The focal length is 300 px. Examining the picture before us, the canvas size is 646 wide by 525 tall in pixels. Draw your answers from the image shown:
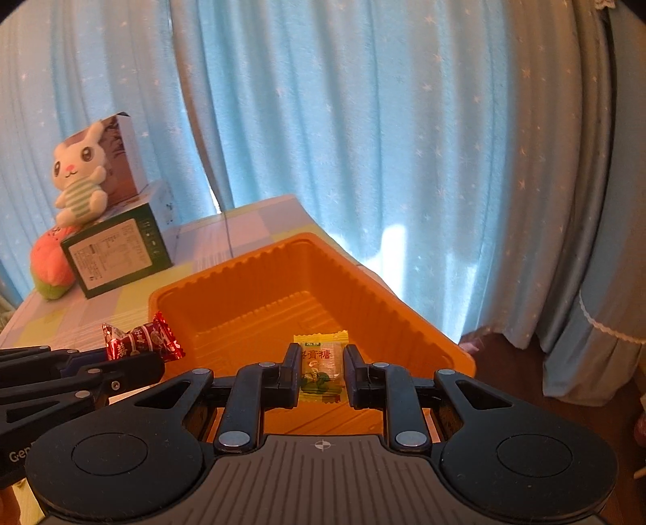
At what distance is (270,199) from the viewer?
2.332 ft

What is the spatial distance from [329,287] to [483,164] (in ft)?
2.06

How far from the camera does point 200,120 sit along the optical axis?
1.954 feet

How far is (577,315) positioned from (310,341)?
109.5 centimetres

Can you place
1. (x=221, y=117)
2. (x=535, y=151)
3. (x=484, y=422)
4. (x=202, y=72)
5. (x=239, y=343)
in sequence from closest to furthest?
(x=484, y=422) → (x=239, y=343) → (x=202, y=72) → (x=221, y=117) → (x=535, y=151)

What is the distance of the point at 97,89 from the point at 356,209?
2.728 feet

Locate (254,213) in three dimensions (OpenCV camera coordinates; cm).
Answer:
(-14.7, -14.4, 64.8)

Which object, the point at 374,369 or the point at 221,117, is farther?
the point at 221,117

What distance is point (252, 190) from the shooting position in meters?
0.78

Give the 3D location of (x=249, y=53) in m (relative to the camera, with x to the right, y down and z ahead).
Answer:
(-0.174, -0.549, 0.574)

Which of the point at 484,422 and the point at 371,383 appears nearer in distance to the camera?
the point at 484,422

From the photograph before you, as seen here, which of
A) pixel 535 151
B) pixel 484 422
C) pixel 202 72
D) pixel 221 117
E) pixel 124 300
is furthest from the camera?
pixel 535 151

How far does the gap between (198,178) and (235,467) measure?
2.428 ft

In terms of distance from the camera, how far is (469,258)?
0.85 meters

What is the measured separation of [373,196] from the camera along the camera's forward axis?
77.8 cm

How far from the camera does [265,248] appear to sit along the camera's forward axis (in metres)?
0.36

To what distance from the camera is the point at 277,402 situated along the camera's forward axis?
0.296 feet

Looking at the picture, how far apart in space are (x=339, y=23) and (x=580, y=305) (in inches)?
43.84

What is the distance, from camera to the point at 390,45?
0.56 m

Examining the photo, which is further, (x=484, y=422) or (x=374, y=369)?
(x=374, y=369)

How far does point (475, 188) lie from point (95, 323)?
0.91 m

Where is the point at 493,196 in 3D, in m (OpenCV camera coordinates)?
(0.503, -0.242, 0.762)

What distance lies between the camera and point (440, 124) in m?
0.66
